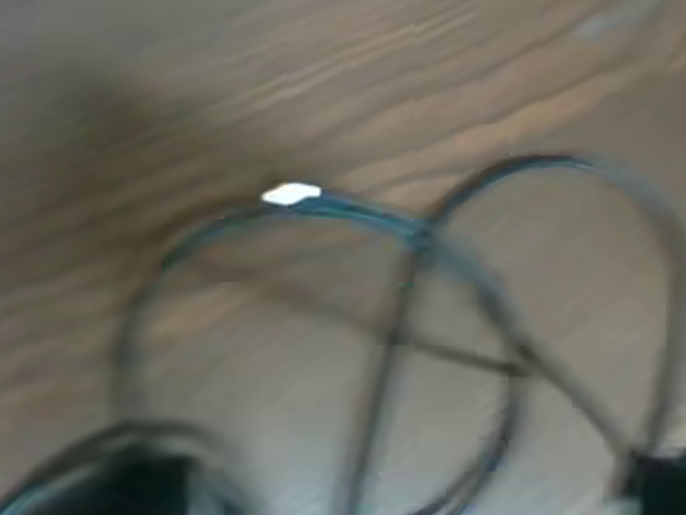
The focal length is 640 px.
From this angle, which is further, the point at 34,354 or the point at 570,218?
the point at 570,218

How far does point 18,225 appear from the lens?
287mm

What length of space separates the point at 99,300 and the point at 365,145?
143 mm

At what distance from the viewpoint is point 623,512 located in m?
0.298

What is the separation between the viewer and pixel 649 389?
317mm

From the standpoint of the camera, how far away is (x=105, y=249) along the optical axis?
29.0 centimetres

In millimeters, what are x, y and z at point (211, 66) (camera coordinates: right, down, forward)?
(-63, -94, 323)

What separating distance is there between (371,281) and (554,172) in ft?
0.404

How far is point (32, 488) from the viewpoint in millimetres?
261

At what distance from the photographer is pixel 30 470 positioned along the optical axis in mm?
262

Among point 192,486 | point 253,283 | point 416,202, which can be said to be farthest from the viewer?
point 416,202

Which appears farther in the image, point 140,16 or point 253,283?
point 140,16

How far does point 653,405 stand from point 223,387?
215mm

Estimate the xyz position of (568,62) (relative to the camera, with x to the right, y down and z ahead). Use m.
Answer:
(0.134, -0.116, 0.366)

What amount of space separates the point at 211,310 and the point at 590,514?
202mm

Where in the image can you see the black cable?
[389,348]

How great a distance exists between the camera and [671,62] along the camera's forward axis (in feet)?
1.251

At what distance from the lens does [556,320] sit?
319 mm
